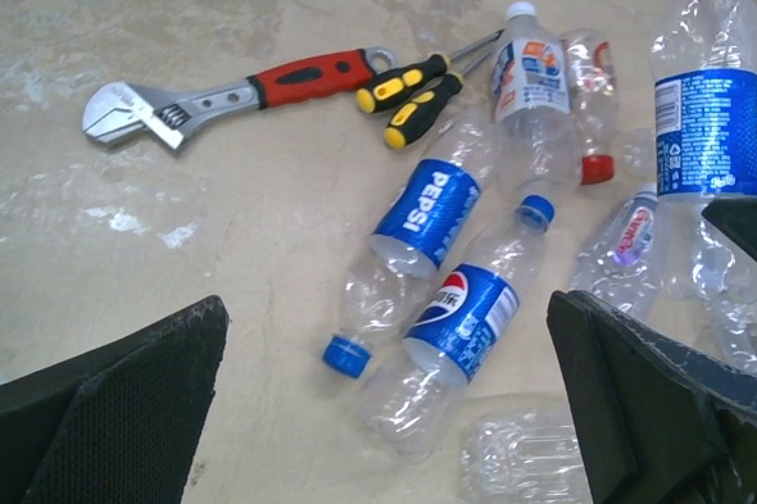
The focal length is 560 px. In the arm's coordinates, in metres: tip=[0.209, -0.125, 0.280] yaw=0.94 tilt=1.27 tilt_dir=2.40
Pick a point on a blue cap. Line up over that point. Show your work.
Blue cap: pixel (345, 357)
Where the gripper would land: (271, 391)
Offset right in the picture: about 0.044 m
Offset up in the picture: about 0.021 m
Picture right, in the arm's axes = (cos(yaw), sin(yaw)) = (cos(0.94), sin(0.94)) = (0.590, 0.808)
Picture up, in the arm's axes = (-sin(yaw), cos(yaw)) = (-0.808, 0.590)
Move = offset right * picture right + offset up * picture up = 0.044 * (0.590, 0.808) + 0.021 * (-0.808, 0.590) = (0.009, 0.048) m
New position = tip + move = (0.209, -0.125) + (0.009, 0.048) = (0.218, -0.077) m
Distance to move = sqrt(0.009^2 + 0.048^2) = 0.049 m
Lined up already (within 0.02 m)? 0.049 >= 0.02, so no
